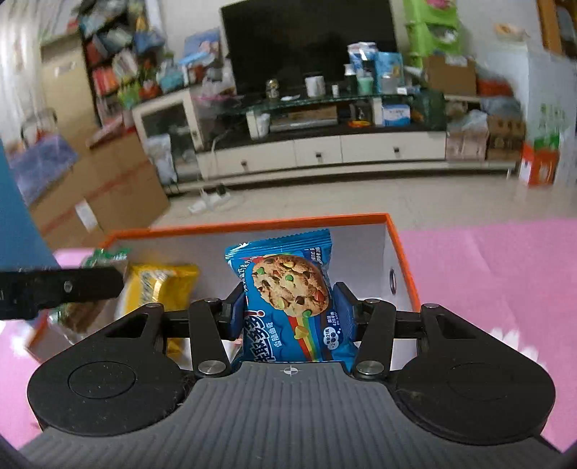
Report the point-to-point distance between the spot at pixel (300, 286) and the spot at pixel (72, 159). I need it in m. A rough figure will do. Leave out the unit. 1.7
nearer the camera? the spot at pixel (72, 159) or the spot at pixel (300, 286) spot at pixel (300, 286)
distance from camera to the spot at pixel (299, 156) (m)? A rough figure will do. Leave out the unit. 1.4
